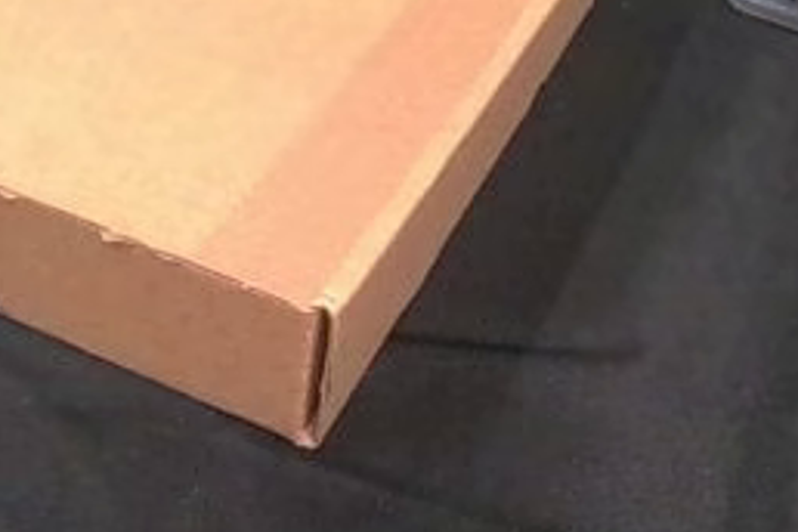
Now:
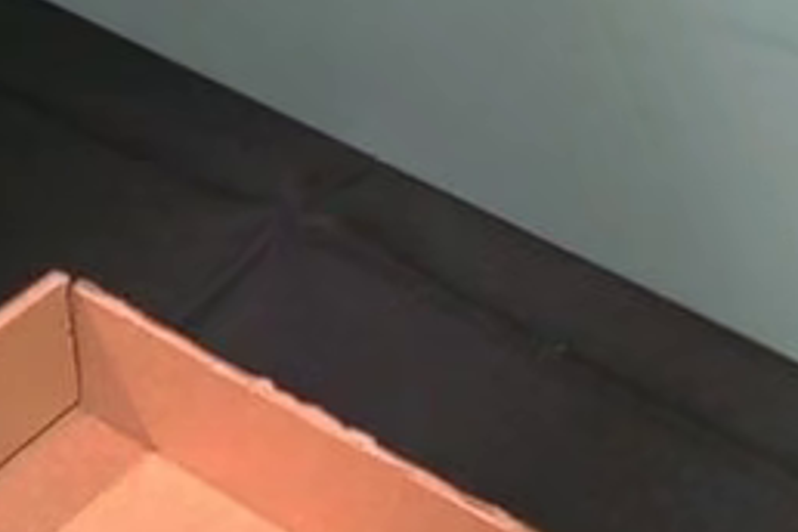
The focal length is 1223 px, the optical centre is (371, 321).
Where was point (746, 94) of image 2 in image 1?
out of view
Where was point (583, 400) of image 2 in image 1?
out of view
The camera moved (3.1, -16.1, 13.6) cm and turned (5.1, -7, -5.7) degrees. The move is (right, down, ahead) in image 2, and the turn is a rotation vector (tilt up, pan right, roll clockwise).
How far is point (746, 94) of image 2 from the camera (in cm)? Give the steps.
Match in image 1: out of view, so can't triangulate
Estimated depth ≈ 60.3 cm
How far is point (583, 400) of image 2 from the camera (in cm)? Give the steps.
Match in image 1: out of view, so can't triangulate
Estimated depth ≈ 32.1 cm
